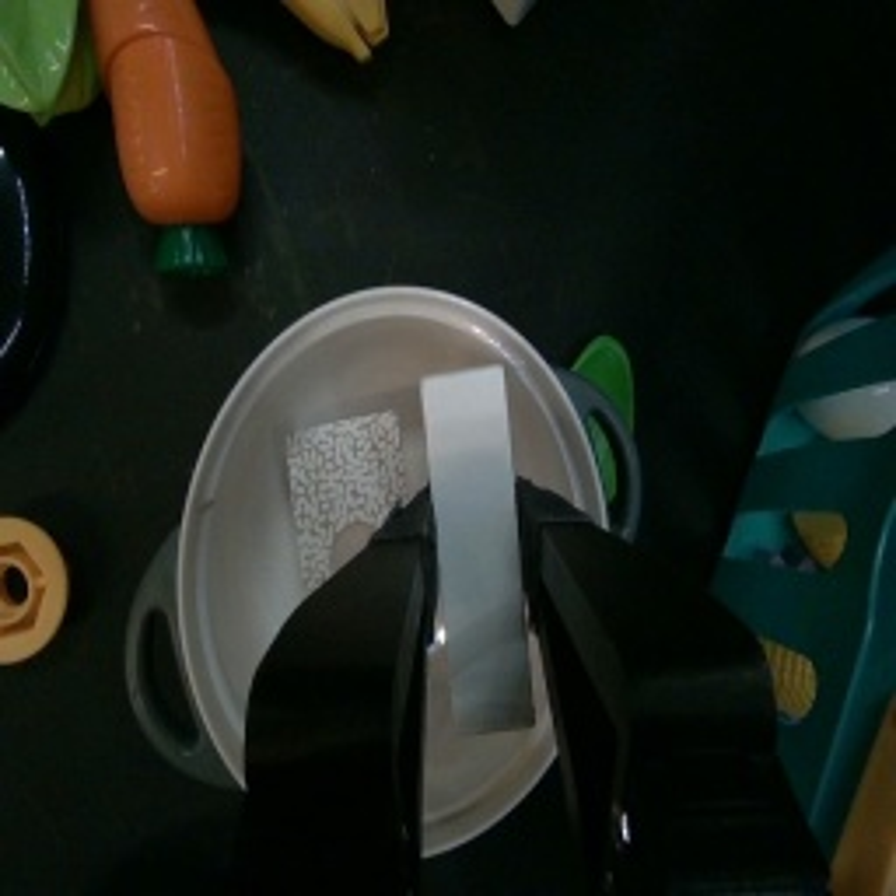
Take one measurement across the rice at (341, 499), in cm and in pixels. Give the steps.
True size: about 3.4 cm
Endpoints: (290, 508), (404, 490)
Size in pixels = sqrt((404 - 290)^2 + (508 - 490)^2) = 115 px
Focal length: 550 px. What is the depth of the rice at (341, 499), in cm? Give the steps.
Depth = focal length * true size / size in pixels = 550 * 3.4 / 115 = 16.3 cm
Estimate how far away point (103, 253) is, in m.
0.171
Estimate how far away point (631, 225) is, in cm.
20.1
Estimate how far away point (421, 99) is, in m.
0.189
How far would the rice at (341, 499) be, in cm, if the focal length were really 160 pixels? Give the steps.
Depth = focal length * true size / size in pixels = 160 * 3.4 / 115 = 4.7 cm
